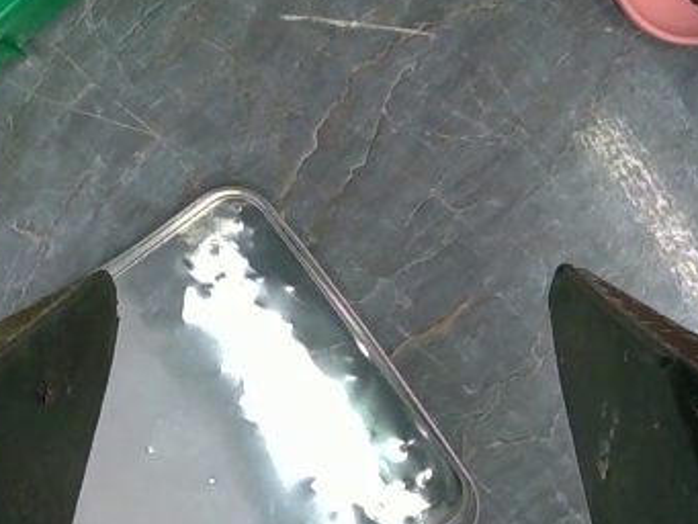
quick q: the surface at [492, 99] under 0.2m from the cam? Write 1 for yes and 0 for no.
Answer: 0
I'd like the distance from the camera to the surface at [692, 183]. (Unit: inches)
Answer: 13.6
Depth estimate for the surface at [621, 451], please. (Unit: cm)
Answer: 11.4
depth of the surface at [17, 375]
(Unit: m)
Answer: 0.105
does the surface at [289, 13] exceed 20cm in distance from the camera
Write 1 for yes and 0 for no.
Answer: 1
